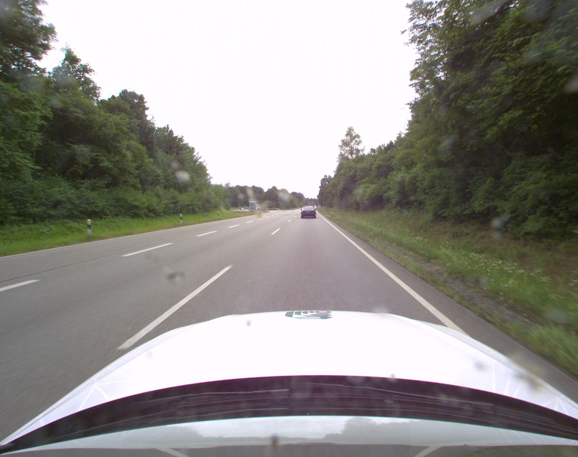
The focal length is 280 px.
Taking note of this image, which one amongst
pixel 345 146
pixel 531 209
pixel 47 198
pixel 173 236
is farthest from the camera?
pixel 345 146

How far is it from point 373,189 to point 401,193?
9509 millimetres

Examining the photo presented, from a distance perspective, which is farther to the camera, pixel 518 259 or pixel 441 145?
pixel 441 145

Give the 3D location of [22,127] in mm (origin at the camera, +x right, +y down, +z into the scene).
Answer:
(-13874, -5244, 15137)

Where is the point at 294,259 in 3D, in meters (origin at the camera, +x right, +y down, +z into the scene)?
(0.17, 0.85, 8.18)

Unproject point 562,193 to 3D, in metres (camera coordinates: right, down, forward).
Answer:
(6.90, -0.88, 6.72)

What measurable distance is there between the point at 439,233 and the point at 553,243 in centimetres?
527

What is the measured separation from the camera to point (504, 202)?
8337 mm

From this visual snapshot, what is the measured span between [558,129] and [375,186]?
2234 centimetres

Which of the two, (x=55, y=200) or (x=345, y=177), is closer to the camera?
(x=55, y=200)

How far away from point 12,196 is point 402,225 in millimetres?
21706

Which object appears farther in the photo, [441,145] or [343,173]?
[343,173]

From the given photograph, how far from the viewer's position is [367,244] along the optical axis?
36.2ft

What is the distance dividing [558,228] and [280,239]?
31.6 feet

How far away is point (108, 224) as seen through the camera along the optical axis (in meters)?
20.9

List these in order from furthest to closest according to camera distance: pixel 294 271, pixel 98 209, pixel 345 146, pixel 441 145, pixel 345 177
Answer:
1. pixel 345 146
2. pixel 345 177
3. pixel 98 209
4. pixel 441 145
5. pixel 294 271

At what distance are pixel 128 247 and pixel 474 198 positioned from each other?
13497 millimetres

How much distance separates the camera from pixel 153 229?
2039 cm

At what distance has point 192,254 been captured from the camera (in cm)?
943

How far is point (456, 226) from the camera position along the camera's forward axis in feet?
39.6

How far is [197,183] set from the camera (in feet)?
153

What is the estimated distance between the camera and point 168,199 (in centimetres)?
3193

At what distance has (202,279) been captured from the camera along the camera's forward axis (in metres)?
6.20
